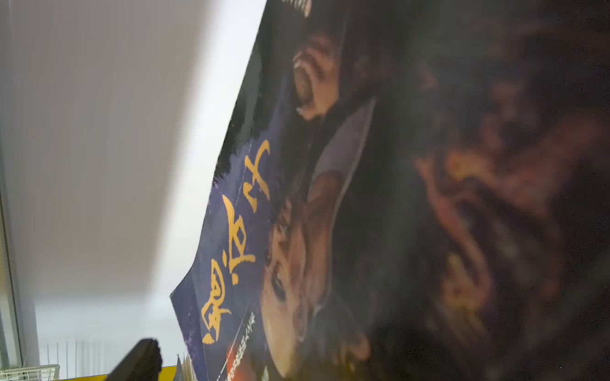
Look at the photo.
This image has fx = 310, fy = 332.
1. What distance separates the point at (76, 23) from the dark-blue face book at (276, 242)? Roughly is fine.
around 27 cm
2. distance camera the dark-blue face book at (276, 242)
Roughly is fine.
around 12 cm
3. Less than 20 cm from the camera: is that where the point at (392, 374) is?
yes
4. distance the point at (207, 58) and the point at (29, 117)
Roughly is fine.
around 18 cm
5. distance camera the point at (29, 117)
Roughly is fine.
around 26 cm
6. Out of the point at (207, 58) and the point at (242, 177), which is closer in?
the point at (242, 177)
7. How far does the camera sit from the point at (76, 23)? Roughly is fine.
around 24 cm
